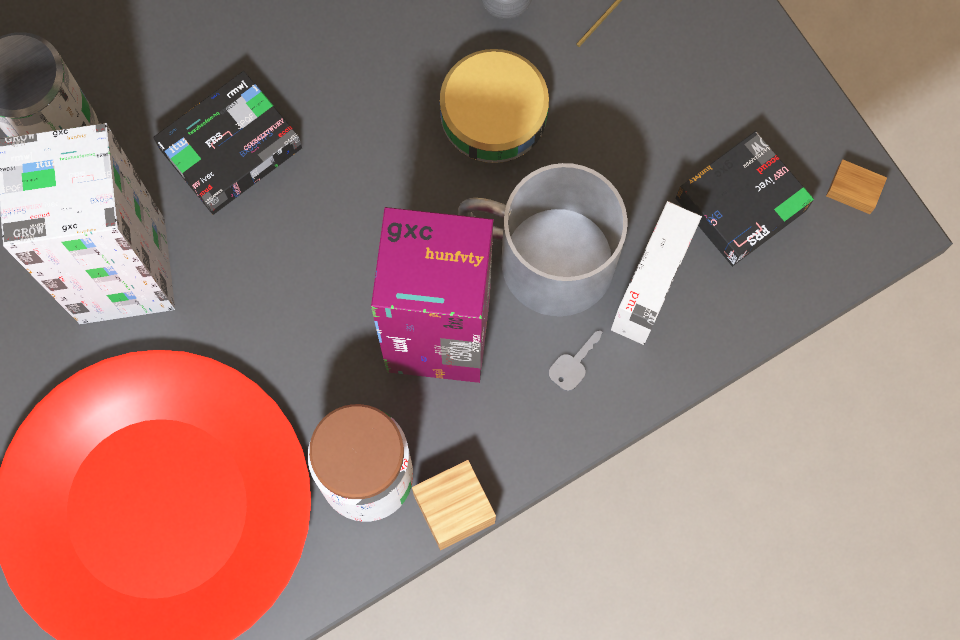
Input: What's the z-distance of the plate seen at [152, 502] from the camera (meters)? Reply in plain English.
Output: I'd say 1.17 m.
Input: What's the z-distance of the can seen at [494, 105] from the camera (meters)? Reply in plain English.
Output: I'd say 1.22 m.
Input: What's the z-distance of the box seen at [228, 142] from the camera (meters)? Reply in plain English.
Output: I'd say 1.22 m.
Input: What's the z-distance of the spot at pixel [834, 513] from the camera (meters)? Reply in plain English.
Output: I'd say 1.98 m.
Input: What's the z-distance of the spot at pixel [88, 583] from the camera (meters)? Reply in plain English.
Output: I'd say 1.16 m.
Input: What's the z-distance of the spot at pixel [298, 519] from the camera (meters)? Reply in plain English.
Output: I'd say 1.16 m.
